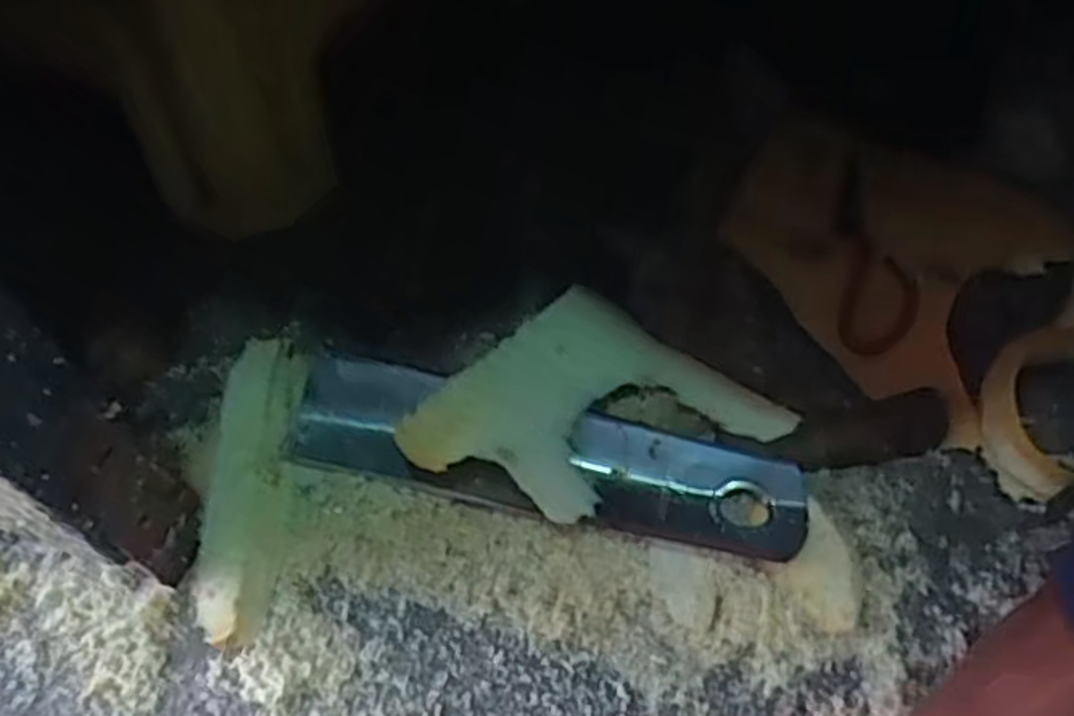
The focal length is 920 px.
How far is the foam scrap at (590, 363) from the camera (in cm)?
55.8
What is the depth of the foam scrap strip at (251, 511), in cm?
55.3
